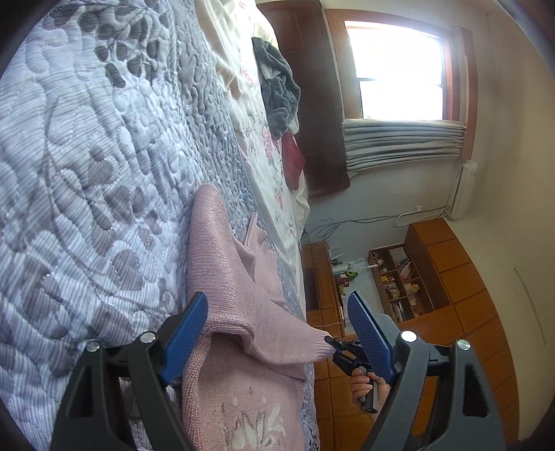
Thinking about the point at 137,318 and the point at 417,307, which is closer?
the point at 137,318

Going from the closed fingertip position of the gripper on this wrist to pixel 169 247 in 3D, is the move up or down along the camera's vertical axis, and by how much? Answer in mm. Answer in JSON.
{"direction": "up", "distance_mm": 25}

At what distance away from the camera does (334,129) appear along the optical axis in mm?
1563

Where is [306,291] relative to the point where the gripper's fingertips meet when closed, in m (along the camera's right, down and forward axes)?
(0.298, 0.549, 2.030)

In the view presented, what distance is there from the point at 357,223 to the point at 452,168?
1.445m

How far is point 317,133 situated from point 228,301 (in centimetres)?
170.6

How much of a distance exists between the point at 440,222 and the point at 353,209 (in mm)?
1348

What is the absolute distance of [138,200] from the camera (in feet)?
0.405

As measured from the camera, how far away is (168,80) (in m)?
0.157

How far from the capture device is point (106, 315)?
0.074 metres

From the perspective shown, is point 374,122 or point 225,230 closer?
point 225,230

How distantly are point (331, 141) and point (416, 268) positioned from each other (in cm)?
192.7

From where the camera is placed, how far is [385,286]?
2.349 m

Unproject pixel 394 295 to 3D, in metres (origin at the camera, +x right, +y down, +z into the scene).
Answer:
(1.400, 0.717, 2.215)

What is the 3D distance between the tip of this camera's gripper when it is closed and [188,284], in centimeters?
8.3

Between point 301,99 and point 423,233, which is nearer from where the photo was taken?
point 301,99

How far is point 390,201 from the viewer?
7.168 ft

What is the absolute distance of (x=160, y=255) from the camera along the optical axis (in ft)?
0.460

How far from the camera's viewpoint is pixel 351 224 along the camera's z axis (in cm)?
241.9

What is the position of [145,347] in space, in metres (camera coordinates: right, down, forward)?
(-0.052, 0.044, 0.063)

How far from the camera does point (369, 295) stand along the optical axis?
2.503 m

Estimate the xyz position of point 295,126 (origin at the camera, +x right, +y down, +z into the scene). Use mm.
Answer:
(120, -748, 1328)

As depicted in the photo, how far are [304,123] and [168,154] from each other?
5.232 ft

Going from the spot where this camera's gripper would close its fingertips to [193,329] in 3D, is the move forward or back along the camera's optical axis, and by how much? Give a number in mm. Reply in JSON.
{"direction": "back", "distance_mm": 37}

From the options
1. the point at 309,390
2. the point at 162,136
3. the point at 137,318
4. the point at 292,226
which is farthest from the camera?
the point at 292,226

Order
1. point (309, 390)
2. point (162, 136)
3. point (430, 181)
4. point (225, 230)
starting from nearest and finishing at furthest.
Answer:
1. point (162, 136)
2. point (225, 230)
3. point (309, 390)
4. point (430, 181)

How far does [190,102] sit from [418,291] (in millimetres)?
2805
